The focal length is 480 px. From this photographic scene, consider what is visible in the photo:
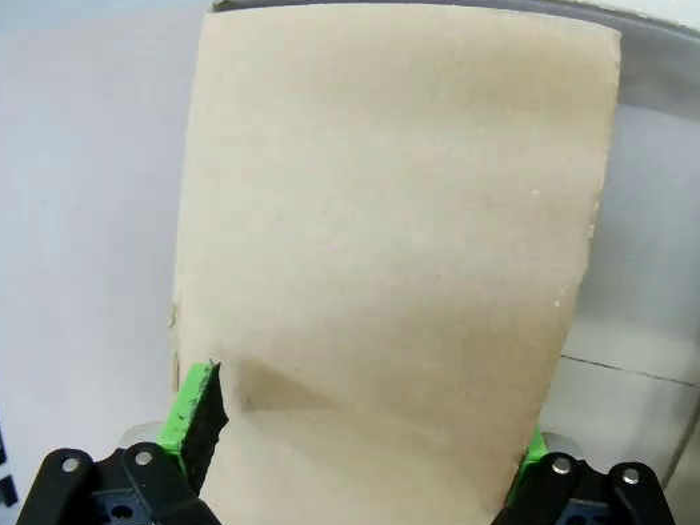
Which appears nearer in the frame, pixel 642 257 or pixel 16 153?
pixel 642 257

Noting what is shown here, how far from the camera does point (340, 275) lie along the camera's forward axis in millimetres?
138

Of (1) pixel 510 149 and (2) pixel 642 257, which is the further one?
(2) pixel 642 257

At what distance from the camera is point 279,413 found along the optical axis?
0.158 m

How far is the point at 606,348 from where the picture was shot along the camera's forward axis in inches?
8.26

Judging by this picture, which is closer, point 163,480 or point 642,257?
point 163,480

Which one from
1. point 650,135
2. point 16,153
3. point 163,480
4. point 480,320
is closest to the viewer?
point 163,480

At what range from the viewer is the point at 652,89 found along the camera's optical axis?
174 millimetres

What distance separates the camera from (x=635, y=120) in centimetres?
18.6

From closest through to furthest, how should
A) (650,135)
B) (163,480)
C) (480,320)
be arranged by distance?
(163,480) → (480,320) → (650,135)

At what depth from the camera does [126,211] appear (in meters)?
0.294

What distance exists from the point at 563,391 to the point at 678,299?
2.91 inches

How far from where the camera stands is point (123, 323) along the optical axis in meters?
0.314

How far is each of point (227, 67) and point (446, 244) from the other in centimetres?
8.6

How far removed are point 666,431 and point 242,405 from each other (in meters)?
0.212

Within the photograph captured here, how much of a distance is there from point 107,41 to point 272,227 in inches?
9.41

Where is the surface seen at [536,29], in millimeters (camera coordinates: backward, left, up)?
(-102, -46, 57)

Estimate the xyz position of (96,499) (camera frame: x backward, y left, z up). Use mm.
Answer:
(-88, 56, -52)

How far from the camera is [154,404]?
32.1 cm

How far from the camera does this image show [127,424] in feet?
1.100

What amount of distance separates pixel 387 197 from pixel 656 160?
0.145 meters

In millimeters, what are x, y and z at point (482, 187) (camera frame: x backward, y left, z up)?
(-116, -33, 19)

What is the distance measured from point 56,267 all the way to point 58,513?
31.2 centimetres
